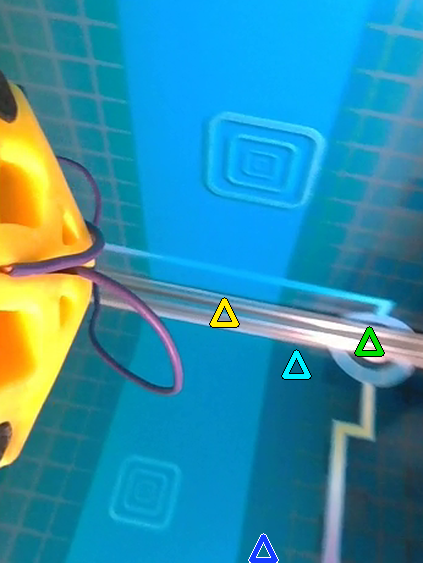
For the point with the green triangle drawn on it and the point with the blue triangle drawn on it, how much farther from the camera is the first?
0.110 meters behind.
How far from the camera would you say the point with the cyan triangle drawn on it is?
It's roughly 0.676 meters from the lens.
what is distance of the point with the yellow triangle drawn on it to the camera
Depth: 0.690 meters.
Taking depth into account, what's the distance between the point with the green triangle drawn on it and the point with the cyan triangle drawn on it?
Around 0.109 meters.
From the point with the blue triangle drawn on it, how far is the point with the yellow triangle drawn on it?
Around 0.301 meters, point to point.
